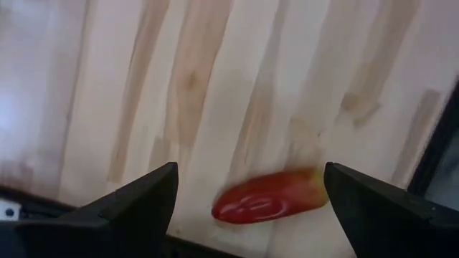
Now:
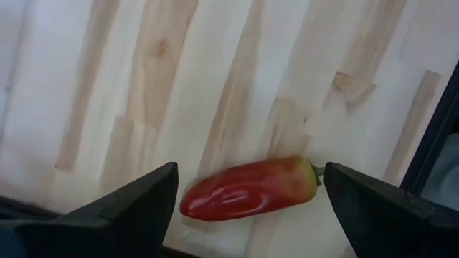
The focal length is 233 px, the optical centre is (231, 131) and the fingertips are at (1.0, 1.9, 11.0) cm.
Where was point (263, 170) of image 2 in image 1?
[282, 180]
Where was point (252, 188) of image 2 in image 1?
[274, 196]
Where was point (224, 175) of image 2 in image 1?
[249, 184]
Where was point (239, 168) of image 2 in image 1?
[262, 178]
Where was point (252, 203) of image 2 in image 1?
[275, 209]
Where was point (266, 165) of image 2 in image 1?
[285, 176]
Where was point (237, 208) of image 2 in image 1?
[262, 213]
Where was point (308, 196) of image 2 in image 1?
[321, 202]
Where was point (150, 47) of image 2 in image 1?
[182, 81]
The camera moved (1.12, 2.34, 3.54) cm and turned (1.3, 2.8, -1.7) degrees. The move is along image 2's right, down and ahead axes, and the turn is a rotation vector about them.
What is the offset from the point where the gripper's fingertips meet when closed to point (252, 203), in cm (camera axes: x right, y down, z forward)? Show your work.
In image 1: (275, 209)
Lens distortion: small, but the point shifts too little to triangulate reliably
Depth ≈ 18.9 cm
Right of the camera = (x − centre x) × depth / focal length = (252 − 231) × 18.9 / 233 = 1.7 cm
Down from the camera = (y − centre y) × depth / focal length = (203 − 131) × 18.9 / 233 = 5.8 cm
Offset = (right, down, depth) − fingertips = (1.7, 5.8, 18.9) − (1.0, 1.9, 11.0) = (0.7, 3.9, 7.9) cm
Would the fingertips close on that exact spot? no
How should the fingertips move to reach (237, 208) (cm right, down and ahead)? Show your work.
In image 1: (262, 213)
Lens distortion: small
Corrected for the turn = (262, 213) rotated by (-1.3, -2.8, 1.7) degrees = (248, 219)
Disparity in x = 248 − 237 = 11 px
Pixels from centre = 248 − 231 = 17 px
Depth = (focal length × move right − pixels from centre × move ahead) / disparity = (233 × 1.12 − 17 × 3.54) / 11 = (260.96 − 60.18) / 11 = 200.78 / 11 = 18.3 cm
Right of the camera = (x − centre x) × depth / focal length = (237 − 231) × 18.3 / 233 = 0.5 cm
Down from the camera = (y − centre y) × depth / focal length = (208 − 131) × 18.3 / 233 = 6.0 cm
Offset = (right, down, depth) − fingertips = (0.5, 6.0, 18.3) − (1.0, 1.9, 11.0) = (-0.5, 4.1, 7.3) cm
Would the fingertips close on that exact spot? no
